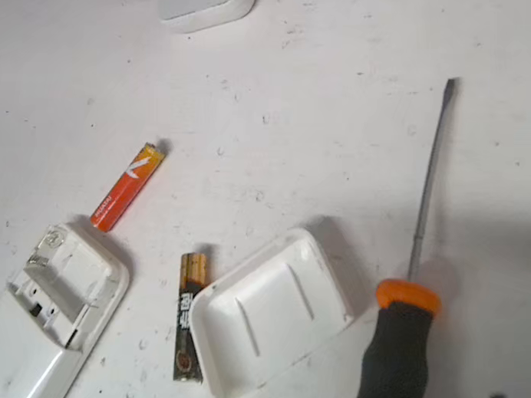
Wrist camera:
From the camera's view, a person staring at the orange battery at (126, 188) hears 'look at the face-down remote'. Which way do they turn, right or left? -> Left
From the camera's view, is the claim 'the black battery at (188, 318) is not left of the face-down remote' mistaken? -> No
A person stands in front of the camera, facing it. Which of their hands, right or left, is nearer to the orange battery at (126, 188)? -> Right
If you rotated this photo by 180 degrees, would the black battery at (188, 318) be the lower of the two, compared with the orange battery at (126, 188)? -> No
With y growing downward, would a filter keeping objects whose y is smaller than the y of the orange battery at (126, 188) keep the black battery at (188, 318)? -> No
